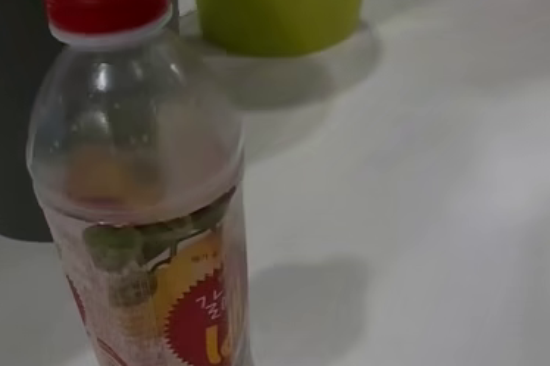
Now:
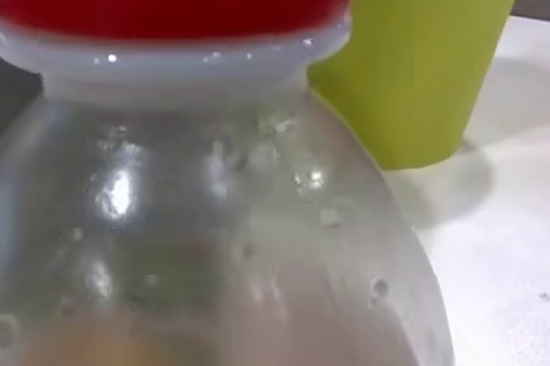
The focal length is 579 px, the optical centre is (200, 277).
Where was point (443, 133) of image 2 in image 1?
[339, 17]
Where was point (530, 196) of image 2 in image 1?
[409, 62]
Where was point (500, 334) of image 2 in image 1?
[376, 166]
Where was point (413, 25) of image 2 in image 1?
out of view
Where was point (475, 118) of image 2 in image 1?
[372, 0]
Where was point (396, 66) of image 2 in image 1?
out of view
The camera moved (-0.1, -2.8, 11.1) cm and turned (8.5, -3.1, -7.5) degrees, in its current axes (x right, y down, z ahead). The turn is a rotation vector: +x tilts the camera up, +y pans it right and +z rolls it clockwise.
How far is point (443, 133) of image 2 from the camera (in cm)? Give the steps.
In image 1: (339, 17)
Lens distortion: small
Without the rotation = (339, 17) rotated by (-8.5, 3.1, 7.5) degrees = (391, 132)
Shift in x = 391 - 443 = -52 px
Pixels from centre = 391 - 200 = 191 px
Depth = (focal length · move right - pixels from centre · move ahead) / shift = (579 · (-0.1) - 191 · 11.1) / (-52) = (-57.9 - 2120.1) / (-52) = -2178 / (-52) = 41.9 cm
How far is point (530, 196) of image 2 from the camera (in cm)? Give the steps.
In image 1: (409, 62)
Lens distortion: small
Without the rotation = (409, 62) rotated by (-8.5, 3.1, 7.5) degrees = (457, 182)
Shift in x = 457 - 530 = -73 px
Pixels from centre = 457 - 200 = 257 px
Depth = (focal length · move right - pixels from centre · move ahead) / shift = (579 · (-0.1) - 257 · 11.1) / (-73) = (-57.9 - 2852.7) / (-73) = -2910.6 / (-73) = 39.9 cm
